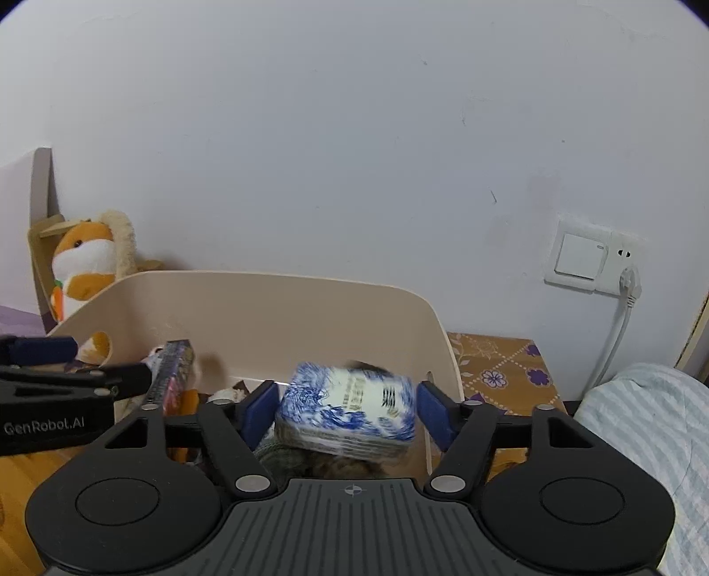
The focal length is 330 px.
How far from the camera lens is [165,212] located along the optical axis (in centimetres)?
38.9

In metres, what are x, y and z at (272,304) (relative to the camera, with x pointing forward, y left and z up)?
(0.285, 0.070, 0.006)

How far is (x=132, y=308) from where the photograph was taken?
279 mm

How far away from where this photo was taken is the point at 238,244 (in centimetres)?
40.3

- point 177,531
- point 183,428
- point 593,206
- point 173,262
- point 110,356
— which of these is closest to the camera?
point 177,531

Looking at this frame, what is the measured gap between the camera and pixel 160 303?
0.292 m

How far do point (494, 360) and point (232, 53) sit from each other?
0.487m

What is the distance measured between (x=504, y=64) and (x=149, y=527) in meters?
0.422

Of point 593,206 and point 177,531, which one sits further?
point 593,206

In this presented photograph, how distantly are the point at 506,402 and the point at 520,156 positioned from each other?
27.1 centimetres

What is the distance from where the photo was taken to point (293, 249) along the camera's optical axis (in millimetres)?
398

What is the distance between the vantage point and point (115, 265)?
0.285 meters

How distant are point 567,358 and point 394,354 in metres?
0.328

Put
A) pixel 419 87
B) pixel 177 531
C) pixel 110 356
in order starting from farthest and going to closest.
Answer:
pixel 419 87, pixel 110 356, pixel 177 531

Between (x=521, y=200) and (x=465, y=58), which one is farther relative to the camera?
(x=521, y=200)

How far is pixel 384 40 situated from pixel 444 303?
0.324 m

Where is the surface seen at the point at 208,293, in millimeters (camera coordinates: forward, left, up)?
(285, 133, 16)

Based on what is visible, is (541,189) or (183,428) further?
(541,189)

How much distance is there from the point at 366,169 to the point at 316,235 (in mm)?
99

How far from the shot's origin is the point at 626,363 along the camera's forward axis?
0.414 meters

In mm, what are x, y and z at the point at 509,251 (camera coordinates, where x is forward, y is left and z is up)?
(365, -190, 72)

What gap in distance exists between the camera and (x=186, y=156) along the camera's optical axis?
0.348m

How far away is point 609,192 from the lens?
0.991 ft
